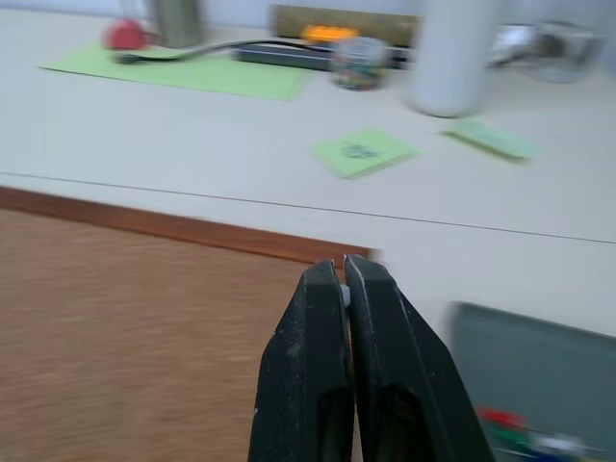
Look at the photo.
Can you estimate how far pixel x=136, y=187 is from pixel x=306, y=321?
A: 476 mm
B: 253 mm
C: 893 mm
B
Compute the depth of pixel x=484, y=26 in camera coordinates.
A: 1162 mm
B: 324 mm
C: 613 mm
D: 171 mm
B
Between pixel x=192, y=243 and pixel x=281, y=221, which is further from where the shot was taken?
A: pixel x=281, y=221
B: pixel x=192, y=243
A
Depth of pixel x=162, y=303 minus depth of pixel x=306, y=321?
A: 125 mm
B: 71 mm
A
Depth of pixel x=136, y=187 from the viewer?
A: 283 mm
B: 486 mm
C: 837 mm
A
What's the depth to pixel x=123, y=31?
A: 473 mm
B: 307 mm
A
